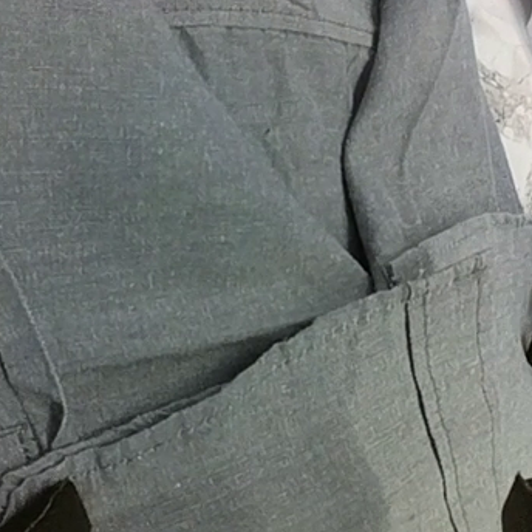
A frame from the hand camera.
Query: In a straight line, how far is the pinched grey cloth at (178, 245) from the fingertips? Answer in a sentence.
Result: The straight-line distance between the gripper tips and the pinched grey cloth at (178, 245) is 6.2 cm.
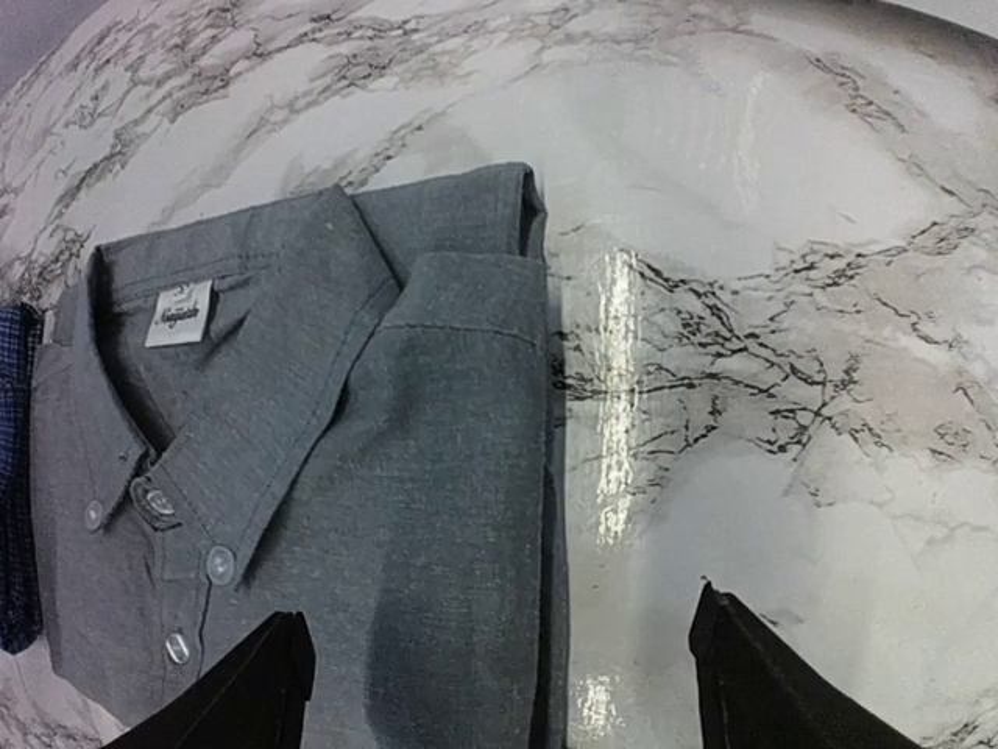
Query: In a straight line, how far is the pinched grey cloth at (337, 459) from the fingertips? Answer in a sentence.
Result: The straight-line distance between the gripper tips and the pinched grey cloth at (337, 459) is 6.7 cm.
